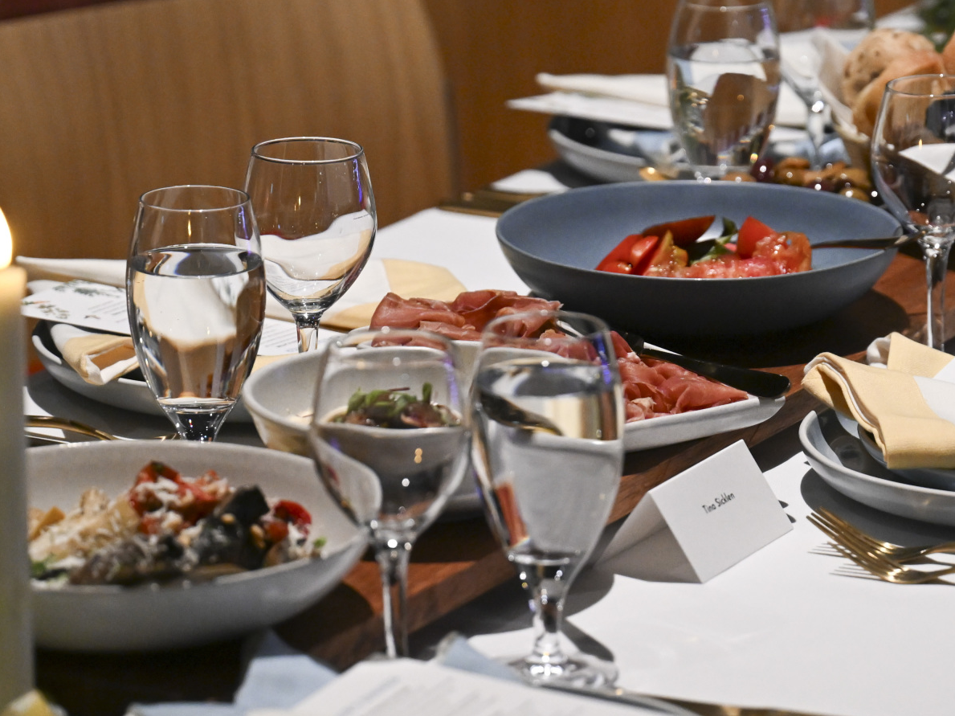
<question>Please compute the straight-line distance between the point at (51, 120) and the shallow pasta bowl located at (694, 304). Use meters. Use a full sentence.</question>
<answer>The shallow pasta bowl located at (694, 304) lies at a distance from the point at (51, 120) of about 0.78 metres.</answer>
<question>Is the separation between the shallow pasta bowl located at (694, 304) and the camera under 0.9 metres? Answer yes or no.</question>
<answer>no</answer>
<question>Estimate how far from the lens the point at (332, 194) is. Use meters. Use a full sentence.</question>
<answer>The range from the camera to the point at (332, 194) is 1.67 metres.</answer>
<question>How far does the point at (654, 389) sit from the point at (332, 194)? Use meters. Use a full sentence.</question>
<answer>Between the point at (332, 194) and the point at (654, 389), the distance is 0.23 metres.</answer>
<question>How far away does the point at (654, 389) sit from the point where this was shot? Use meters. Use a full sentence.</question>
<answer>The estimated depth of the point at (654, 389) from the camera is 1.64 metres.</answer>
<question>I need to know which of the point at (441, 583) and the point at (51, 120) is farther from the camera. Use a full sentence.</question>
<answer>From the camera's viewpoint, the farther of the point at (441, 583) and the point at (51, 120) is the point at (51, 120).</answer>
